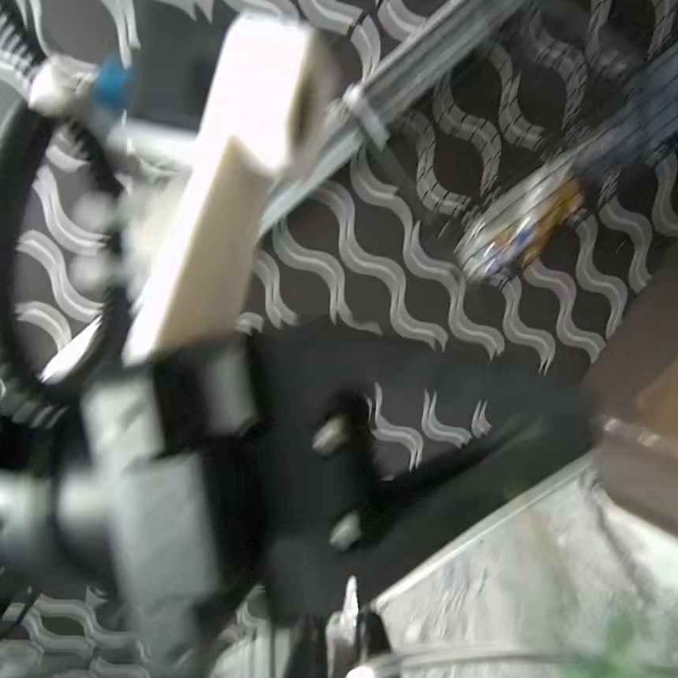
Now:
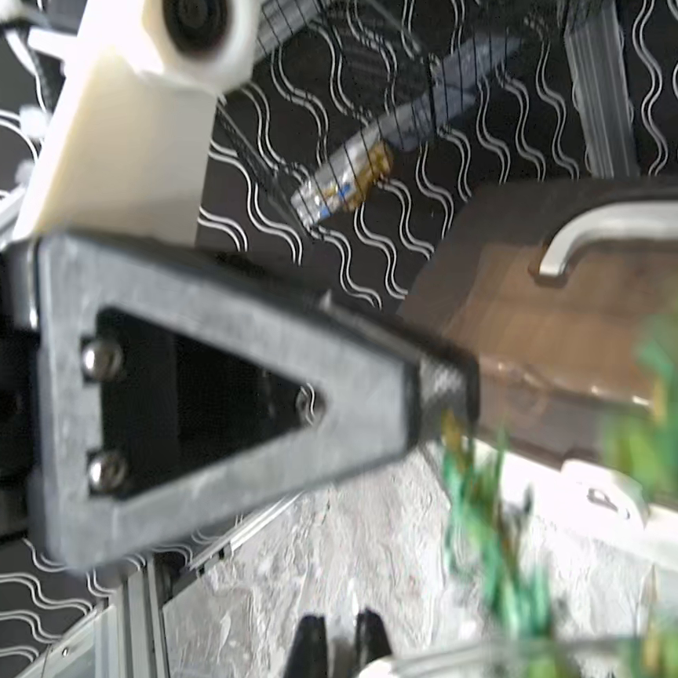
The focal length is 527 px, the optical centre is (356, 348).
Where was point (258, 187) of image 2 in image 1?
[419, 226]
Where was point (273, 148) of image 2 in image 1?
[439, 182]
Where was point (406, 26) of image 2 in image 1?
[598, 31]
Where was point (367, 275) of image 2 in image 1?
[537, 315]
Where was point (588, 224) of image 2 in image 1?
out of view
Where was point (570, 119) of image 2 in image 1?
out of view
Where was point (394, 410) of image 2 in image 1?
moved
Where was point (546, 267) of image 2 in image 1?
out of view
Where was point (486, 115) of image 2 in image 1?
out of view
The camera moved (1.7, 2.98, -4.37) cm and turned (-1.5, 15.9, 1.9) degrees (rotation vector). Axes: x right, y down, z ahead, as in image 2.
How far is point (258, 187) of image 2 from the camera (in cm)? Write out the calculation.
Same point in image 1: (419, 226)
Lens distortion: small, but non-square pixels can throw off triangulation
Depth ≈ 49.4 cm
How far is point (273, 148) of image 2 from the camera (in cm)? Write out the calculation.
Same point in image 1: (439, 182)
Lens distortion: small, but non-square pixels can throw off triangulation
Depth ≈ 48.4 cm
